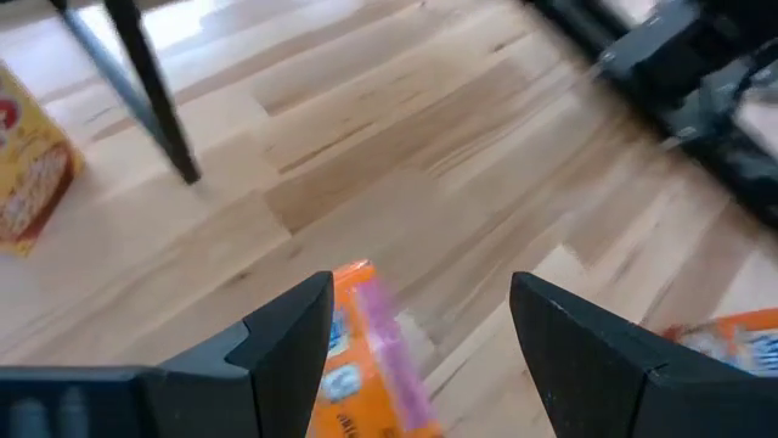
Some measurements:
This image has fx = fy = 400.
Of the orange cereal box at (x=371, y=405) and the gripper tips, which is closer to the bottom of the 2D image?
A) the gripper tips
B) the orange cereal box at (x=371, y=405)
B)
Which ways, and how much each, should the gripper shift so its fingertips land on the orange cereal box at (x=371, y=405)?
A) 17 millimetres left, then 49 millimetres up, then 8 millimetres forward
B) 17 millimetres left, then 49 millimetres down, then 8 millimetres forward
B)
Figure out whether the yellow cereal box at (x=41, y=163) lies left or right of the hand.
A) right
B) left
B)
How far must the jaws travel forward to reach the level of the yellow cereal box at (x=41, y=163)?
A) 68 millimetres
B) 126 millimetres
B)
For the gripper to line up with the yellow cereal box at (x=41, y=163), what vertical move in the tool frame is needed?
10 millimetres up
